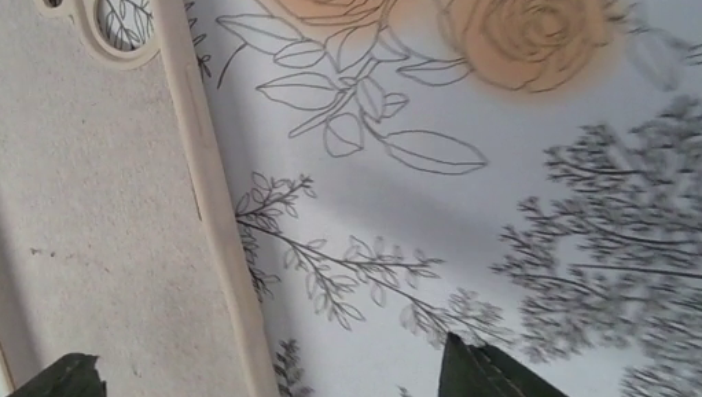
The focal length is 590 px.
Relative to the camera, the empty beige case at (x=72, y=197) sits at a depth of 0.144 metres.
Measured from the camera, pixel (x=100, y=182) is 0.141 metres away.
Weighing pixel (x=154, y=41) against pixel (x=136, y=335) for camera distance, the nearer is pixel (x=154, y=41).
